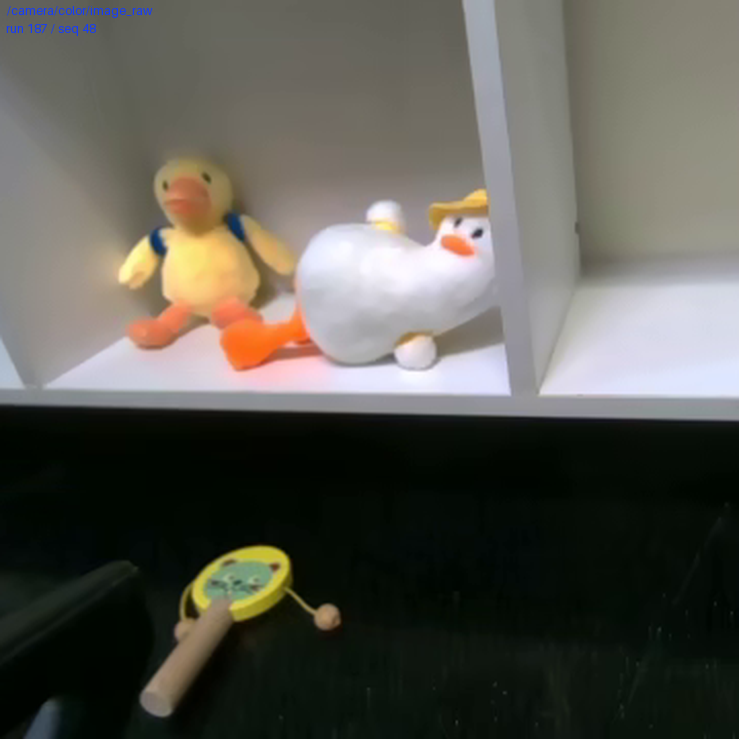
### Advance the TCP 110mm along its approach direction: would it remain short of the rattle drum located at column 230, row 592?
Yes.

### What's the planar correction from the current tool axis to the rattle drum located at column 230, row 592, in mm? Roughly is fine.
Left by 125mm and down by 184mm.

